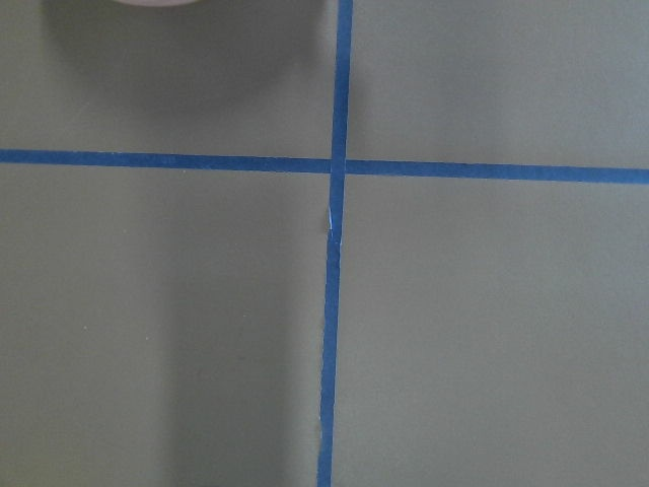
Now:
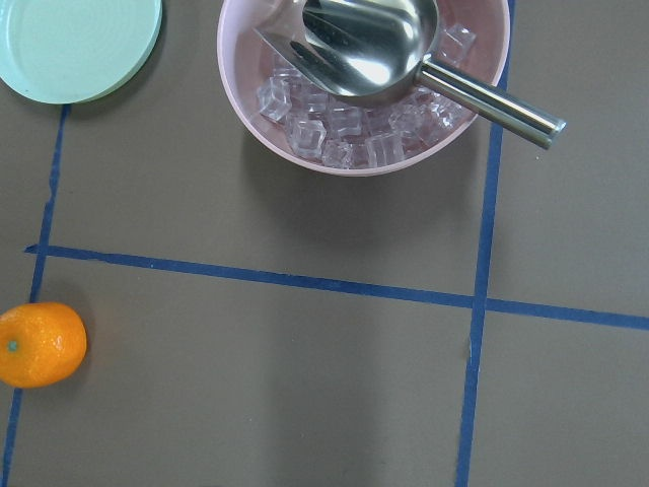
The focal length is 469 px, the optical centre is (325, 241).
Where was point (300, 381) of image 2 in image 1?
[139, 278]
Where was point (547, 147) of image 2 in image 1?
out of view
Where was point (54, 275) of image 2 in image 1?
out of view
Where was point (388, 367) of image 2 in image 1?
[240, 251]
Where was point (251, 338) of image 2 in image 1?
[76, 233]
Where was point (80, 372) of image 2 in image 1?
out of view
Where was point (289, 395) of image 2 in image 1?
[128, 294]
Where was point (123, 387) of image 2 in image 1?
out of view
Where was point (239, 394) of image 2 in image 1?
[69, 299]
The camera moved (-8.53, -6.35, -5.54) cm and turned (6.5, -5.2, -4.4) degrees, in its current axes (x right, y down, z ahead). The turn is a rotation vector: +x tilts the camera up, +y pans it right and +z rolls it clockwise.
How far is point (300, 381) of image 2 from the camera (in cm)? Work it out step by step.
In image 1: (139, 278)
Lens distortion: small
With the camera's turn undone = (139, 278) rotated by (-6.5, 5.2, 4.4) degrees = (180, 318)
Parallax in x = 180 − 300 = -120 px
Pixels from centre = 180 − 325 = -145 px
Depth = (focal length × move right − pixels from centre × move ahead) ÷ parallax = (469 × (-8.53) − (-145) × (-5.54)) ÷ (-120) = (-4000.57 − 803.3) ÷ (-120) = -4803.87 ÷ (-120) = 40.0 cm
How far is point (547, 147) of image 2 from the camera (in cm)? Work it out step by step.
In image 1: out of view, so can't triangulate
Estimated depth ≈ 27.6 cm
